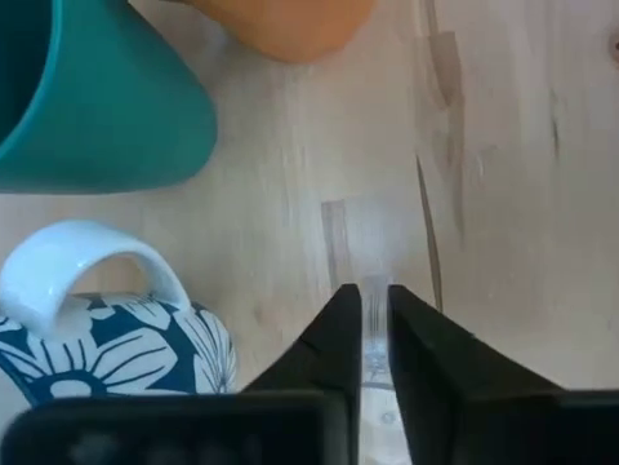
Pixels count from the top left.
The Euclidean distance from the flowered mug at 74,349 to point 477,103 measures 16.4 cm.
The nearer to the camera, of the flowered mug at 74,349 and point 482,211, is the flowered mug at 74,349.
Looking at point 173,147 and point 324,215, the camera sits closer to point 173,147.
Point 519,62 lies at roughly 16.5 cm from the camera.
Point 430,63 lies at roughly 17.4 cm from the camera.
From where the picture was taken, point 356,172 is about 18.2 cm away.
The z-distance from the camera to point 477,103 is 16.9 cm.
